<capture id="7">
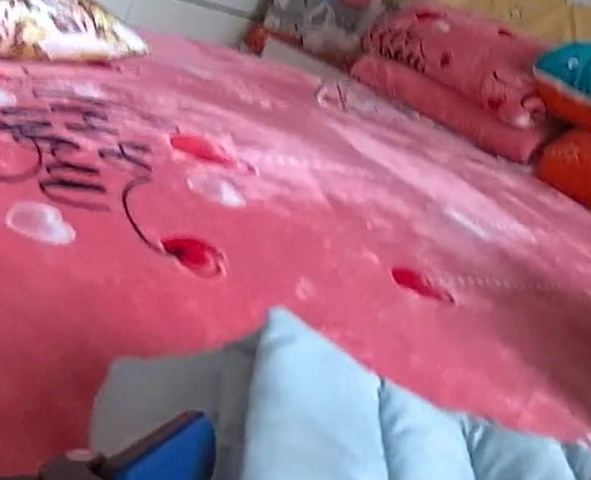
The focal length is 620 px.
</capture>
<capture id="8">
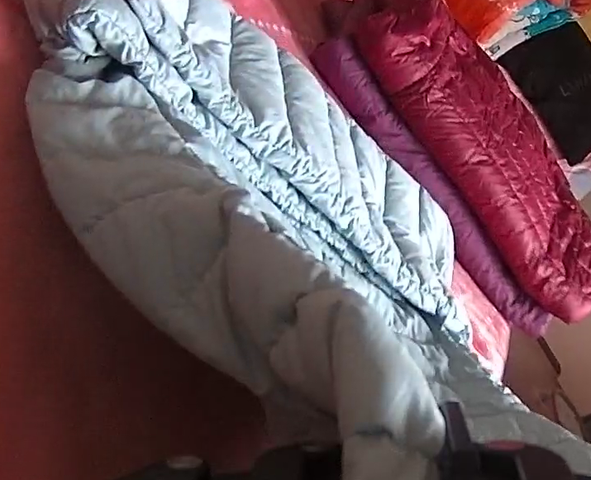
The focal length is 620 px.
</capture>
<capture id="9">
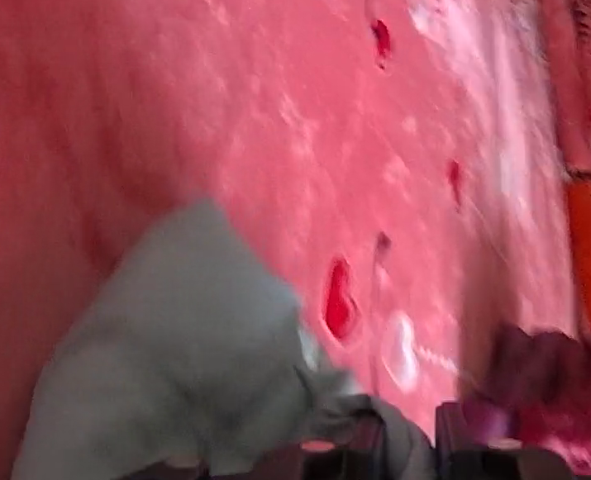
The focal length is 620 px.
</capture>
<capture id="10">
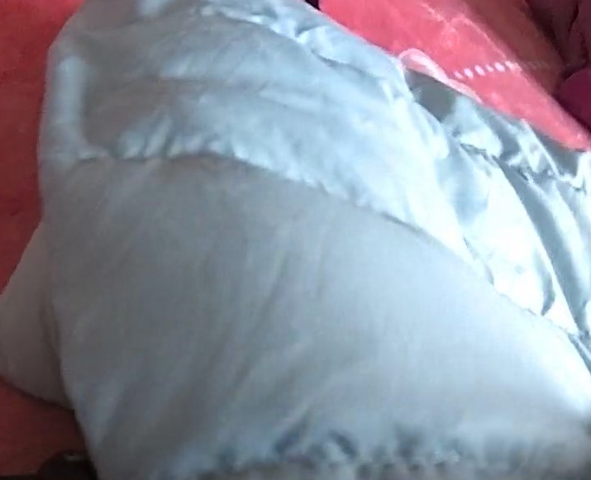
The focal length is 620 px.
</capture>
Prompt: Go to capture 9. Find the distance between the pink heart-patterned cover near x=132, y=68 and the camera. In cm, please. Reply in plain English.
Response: Close to 23.2 centimeters.

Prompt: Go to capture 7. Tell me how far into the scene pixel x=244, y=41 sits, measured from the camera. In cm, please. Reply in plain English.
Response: Around 251.4 centimeters.

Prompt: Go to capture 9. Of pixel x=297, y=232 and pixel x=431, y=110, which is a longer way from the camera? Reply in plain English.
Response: I think pixel x=431, y=110.

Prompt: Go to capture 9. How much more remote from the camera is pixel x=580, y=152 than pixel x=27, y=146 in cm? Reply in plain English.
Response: About 126.0 centimeters further away.

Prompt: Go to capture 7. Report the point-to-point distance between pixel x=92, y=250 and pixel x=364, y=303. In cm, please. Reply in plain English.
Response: Estimated: 18.4 centimeters.

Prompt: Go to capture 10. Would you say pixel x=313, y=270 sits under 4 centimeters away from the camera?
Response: Nope

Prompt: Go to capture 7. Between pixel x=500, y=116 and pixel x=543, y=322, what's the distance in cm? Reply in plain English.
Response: About 98.5 centimeters apart.

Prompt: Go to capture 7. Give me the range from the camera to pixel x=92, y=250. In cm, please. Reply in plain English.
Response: That's 34.7 centimeters.

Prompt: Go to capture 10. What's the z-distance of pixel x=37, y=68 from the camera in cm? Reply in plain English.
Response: 17.3 centimeters.

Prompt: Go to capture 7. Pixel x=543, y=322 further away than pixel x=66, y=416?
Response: Yep

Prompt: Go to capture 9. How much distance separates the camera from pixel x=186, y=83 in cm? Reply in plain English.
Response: 26.1 centimeters, roughly.

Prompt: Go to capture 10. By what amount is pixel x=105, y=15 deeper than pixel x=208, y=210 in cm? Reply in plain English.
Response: I'd say 4.0 centimeters.

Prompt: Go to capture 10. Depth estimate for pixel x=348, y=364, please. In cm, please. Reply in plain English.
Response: Pixel x=348, y=364 sits about 8.1 centimeters away.

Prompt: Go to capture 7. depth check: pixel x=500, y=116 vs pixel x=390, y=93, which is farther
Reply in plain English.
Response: Pixel x=390, y=93, by depth.

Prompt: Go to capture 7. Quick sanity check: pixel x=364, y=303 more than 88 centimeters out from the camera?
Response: Nope

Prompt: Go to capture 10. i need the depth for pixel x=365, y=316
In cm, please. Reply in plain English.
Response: Pixel x=365, y=316 sits about 8.5 centimeters away.

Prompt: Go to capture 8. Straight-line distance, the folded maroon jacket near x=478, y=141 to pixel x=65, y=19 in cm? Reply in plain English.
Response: Best guess: 53.8 centimeters.

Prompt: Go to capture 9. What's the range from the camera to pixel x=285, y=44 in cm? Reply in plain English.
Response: Looks like 34.1 centimeters.

